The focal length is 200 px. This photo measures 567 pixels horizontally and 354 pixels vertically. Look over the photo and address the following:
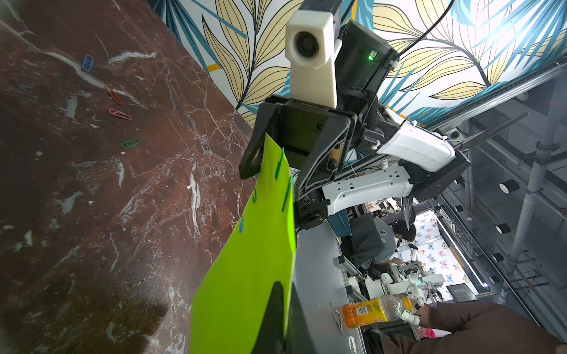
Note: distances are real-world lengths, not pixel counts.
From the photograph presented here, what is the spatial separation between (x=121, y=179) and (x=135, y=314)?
14.7 cm

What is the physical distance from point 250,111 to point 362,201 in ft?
1.464

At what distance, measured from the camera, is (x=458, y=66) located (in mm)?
600

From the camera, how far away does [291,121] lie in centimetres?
21.0

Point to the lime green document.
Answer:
[245,275]

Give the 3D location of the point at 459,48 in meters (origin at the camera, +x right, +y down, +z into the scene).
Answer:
(0.508, -0.343, 0.569)

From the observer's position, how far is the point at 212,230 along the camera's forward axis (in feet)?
1.123

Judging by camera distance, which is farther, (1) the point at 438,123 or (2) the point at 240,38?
(1) the point at 438,123

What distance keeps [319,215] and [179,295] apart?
0.302 metres

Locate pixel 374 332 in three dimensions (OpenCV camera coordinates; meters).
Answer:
(0.425, 0.676, 0.916)

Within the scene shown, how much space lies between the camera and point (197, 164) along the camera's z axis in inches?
14.91

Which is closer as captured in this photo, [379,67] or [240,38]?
[379,67]

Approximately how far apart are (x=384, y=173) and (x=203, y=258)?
1.331ft

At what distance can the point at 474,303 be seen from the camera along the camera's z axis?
826 millimetres

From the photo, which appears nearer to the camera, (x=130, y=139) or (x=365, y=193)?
(x=130, y=139)

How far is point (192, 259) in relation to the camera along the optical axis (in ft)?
0.944

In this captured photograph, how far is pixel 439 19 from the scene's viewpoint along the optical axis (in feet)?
1.629

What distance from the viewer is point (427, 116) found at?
0.707 meters
